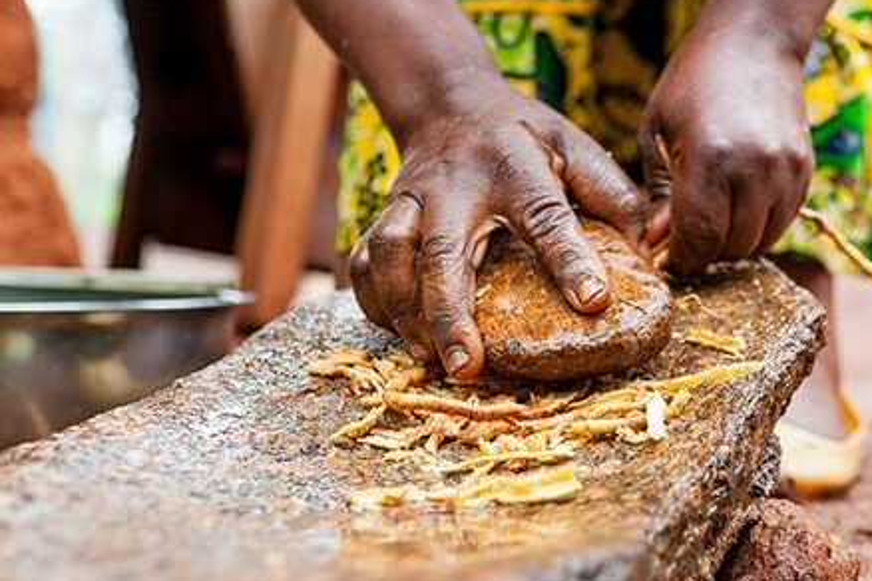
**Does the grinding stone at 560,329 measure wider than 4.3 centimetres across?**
yes

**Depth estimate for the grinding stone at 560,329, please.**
78.4 centimetres

